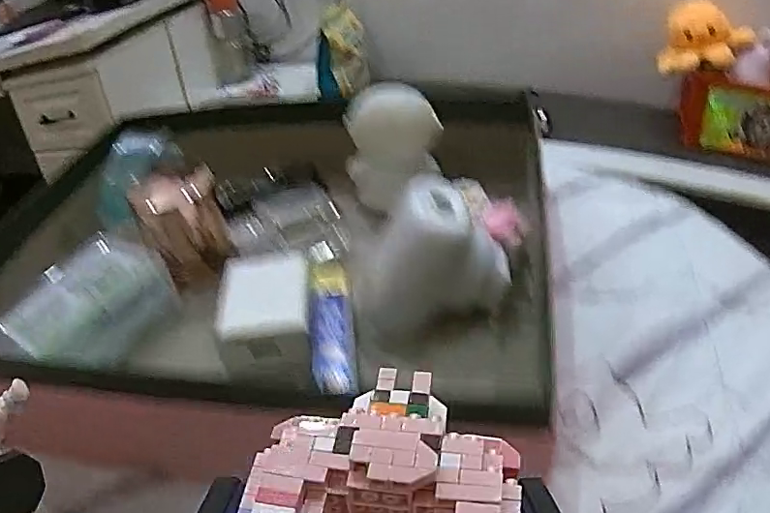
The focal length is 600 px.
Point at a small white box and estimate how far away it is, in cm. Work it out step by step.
Location: (260, 323)
Edges: (217, 314), (307, 312)
Size in pixels = sqrt((307 - 217)**2 + (314 - 312)**2) = 90 px
Physical size ~ 3.9 cm
Depth = focal length * physical size / size in pixels = 600 * 3.9 / 90 = 26.0 cm
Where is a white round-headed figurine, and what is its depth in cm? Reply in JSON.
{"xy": [394, 127], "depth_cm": 30.2}
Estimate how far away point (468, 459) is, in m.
0.110
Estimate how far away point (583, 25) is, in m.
1.119
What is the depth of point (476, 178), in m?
0.348
